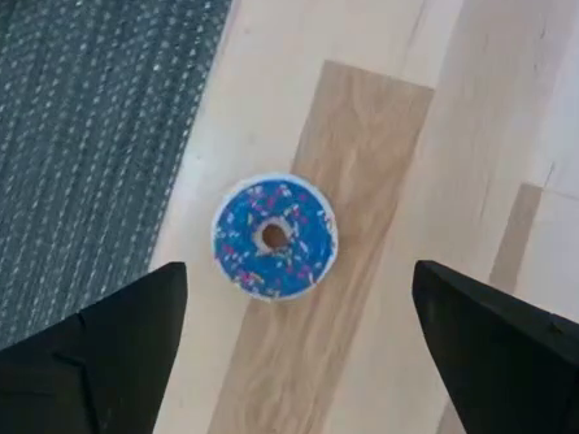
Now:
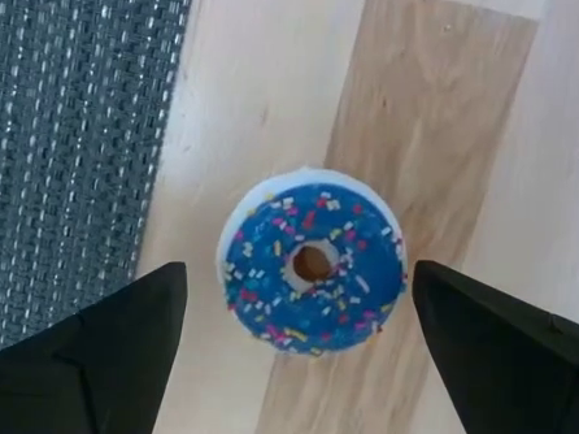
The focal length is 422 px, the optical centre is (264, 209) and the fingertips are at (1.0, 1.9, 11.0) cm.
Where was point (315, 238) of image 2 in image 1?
[275, 215]
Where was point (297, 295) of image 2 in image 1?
[261, 253]
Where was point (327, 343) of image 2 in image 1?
[279, 287]
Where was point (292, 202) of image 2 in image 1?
[261, 189]
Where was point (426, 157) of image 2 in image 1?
[358, 173]
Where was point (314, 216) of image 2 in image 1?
[275, 199]
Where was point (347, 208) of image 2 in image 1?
[296, 195]
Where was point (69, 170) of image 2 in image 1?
[121, 166]
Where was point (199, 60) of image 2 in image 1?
[213, 101]
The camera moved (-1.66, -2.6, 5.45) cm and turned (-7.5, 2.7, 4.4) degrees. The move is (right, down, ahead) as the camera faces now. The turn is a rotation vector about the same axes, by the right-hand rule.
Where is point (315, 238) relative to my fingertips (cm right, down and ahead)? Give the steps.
Same point in image 1: (275, 215)
Lens distortion: small
Without the rotation = (275, 215) rotated by (7.5, -2.7, -4.4) degrees = (253, 159)
Shift in y = 159 - 238 = -79 px
Pixels from centre = 159 - 209 = -50 px
Depth = (focal length * move down - pixels from centre * move ahead) / shift = (422 * (-2.6) - (-50) * 5.45) / (-79) = (-1097.2 - (-272.5)) / (-79) = -824.7 / (-79) = 10.4 cm
Right of the camera = (x - centre x) * depth / focal length = (315 - 264) * 10.4 / 422 = 1.3 cm
Down from the camera = (y - centre y) * depth / focal length = (238 - 209) * 10.4 / 422 = 0.7 cm
Offset = (right, down, depth) - fingertips = (1.3, 0.7, 10.4) - (1.0, 1.9, 11.0) = (0.3, -1.2, -0.6) cm
Is that point where the fingertips would close? maybe
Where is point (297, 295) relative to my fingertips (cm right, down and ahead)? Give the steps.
Same point in image 1: (261, 253)
Lens distortion: small
Without the rotation = (261, 253) rotated by (7.5, -2.7, -4.4) degrees = (242, 199)
Shift in y = 199 - 295 = -96 px
Pixels from centre = 199 - 209 = -10 px
Depth = (focal length * move down - pixels from centre * move ahead) / shift = (422 * (-2.6) - (-10) * 5.45) / (-96) = (-1097.2 - (-54.5)) / (-96) = -1042.7 / (-96) = 10.9 cm
Right of the camera = (x - centre x) * depth / focal length = (297 - 264) * 10.9 / 422 = 0.9 cm
Down from the camera = (y - centre y) * depth / focal length = (295 - 209) * 10.9 / 422 = 2.2 cm
Offset = (right, down, depth) - fingertips = (0.9, 2.2, 10.9) - (1.0, 1.9, 11.0) = (-0.1, 0.3, -0.1) cm
Is that point where the fingertips would close? yes
